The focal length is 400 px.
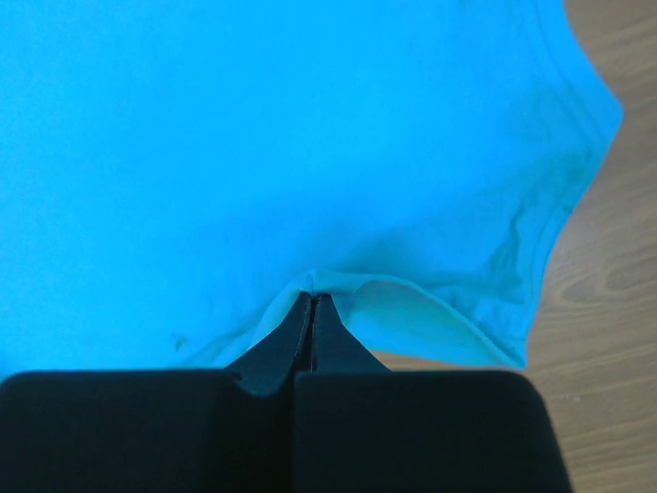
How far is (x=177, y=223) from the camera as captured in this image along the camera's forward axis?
25.0 centimetres

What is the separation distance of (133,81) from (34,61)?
0.210 feet

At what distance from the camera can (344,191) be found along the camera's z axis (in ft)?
0.762

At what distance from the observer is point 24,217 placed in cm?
26.3

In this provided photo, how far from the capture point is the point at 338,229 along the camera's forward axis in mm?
238

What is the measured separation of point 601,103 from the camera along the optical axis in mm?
205

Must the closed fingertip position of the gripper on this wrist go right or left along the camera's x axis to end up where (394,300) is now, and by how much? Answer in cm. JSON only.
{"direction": "right", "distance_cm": 4.3}

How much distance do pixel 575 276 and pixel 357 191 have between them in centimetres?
13.2

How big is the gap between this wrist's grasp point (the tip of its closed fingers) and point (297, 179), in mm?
105

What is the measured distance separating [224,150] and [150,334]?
134mm

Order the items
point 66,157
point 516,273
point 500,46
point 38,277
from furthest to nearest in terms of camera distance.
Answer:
point 38,277, point 66,157, point 516,273, point 500,46

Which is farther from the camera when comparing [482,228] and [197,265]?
[197,265]

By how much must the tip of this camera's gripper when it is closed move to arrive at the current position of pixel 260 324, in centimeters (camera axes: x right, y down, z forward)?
(-3.9, 2.8, 10.7)

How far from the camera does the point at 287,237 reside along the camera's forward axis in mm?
243

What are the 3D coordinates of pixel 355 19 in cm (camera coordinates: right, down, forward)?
(1.3, -12.2, 21.2)

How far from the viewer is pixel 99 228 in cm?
25.8

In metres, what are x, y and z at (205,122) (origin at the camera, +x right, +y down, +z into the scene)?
(-0.073, -0.073, 0.234)

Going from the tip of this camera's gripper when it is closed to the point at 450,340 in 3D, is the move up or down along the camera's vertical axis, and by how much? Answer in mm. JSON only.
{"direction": "down", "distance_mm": 34}

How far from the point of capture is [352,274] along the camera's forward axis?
23.8cm

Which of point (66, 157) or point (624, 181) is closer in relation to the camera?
point (624, 181)

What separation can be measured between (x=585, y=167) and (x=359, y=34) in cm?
13.9

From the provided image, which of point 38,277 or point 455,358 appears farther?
point 38,277

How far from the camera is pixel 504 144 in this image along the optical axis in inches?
8.48

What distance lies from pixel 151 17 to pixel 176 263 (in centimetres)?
14.3

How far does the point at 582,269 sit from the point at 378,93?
151mm

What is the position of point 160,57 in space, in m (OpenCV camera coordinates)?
(-0.098, -0.110, 0.229)

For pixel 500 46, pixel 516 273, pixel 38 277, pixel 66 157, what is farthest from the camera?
pixel 38 277
